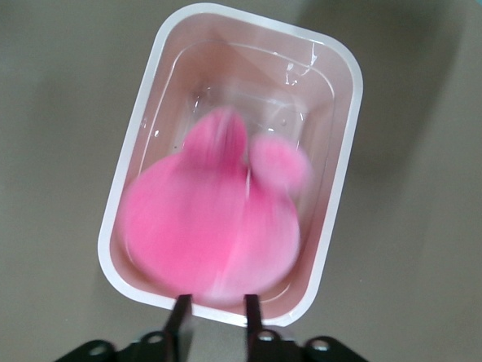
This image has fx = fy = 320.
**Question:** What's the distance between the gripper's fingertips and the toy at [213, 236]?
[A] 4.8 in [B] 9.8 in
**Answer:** A

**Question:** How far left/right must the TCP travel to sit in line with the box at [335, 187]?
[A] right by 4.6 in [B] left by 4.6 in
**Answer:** A

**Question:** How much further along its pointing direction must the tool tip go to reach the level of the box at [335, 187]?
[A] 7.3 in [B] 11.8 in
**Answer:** A

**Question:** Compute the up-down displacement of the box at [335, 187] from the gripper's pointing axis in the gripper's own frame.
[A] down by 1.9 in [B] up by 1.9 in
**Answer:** B

